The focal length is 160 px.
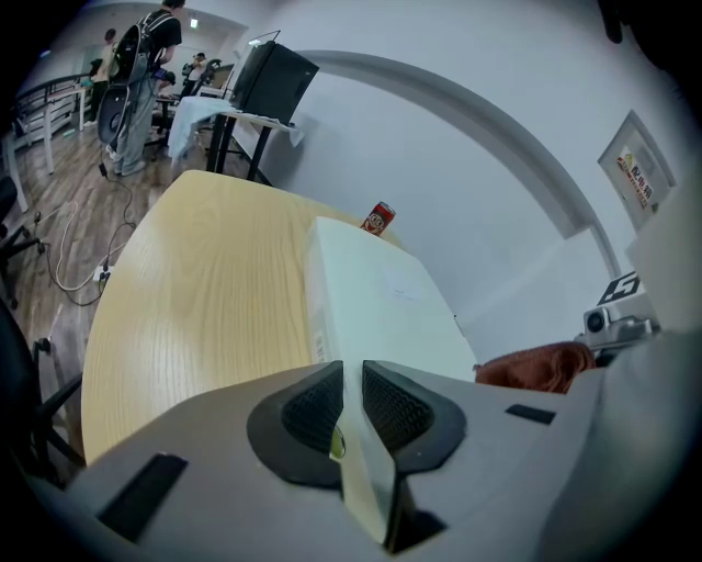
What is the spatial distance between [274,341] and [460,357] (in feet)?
0.70

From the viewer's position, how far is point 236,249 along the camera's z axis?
18.3 cm

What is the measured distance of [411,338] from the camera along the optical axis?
0.15m

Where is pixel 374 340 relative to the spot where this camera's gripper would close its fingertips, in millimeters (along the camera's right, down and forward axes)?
(11, -1, 27)

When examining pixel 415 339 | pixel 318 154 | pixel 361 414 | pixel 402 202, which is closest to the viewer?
pixel 361 414

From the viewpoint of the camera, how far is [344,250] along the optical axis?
0.19 m

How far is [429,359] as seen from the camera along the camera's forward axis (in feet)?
0.49

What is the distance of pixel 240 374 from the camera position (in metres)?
0.11

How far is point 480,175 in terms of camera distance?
0.67 metres

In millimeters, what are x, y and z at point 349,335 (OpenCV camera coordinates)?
(-2, 45, 131)

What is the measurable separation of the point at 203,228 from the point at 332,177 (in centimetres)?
124.4

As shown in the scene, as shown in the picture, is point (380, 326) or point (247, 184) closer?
point (380, 326)

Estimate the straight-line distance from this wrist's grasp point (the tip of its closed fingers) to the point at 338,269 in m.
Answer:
0.09

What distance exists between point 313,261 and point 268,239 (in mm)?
98

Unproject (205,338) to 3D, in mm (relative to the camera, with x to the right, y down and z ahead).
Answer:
(-127, 50, 112)

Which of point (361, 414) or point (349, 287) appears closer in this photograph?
point (361, 414)

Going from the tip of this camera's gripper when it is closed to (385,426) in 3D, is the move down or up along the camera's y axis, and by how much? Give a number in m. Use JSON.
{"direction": "down", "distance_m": 0.039}

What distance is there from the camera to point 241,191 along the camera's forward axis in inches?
10.05

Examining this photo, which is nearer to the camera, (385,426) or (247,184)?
(385,426)

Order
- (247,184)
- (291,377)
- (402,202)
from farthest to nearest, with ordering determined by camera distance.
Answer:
(402,202) > (247,184) > (291,377)

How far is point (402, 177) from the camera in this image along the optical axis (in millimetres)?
901

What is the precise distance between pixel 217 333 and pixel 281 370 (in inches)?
2.64

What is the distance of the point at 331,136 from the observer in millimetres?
1073

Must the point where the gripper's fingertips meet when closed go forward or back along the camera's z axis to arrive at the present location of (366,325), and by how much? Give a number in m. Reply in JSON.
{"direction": "forward", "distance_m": 0.032}

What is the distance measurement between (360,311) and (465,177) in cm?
102.1

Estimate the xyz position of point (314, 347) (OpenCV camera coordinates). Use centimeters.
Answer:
(-3.5, 6.2, 14.4)

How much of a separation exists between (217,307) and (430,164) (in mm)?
1125
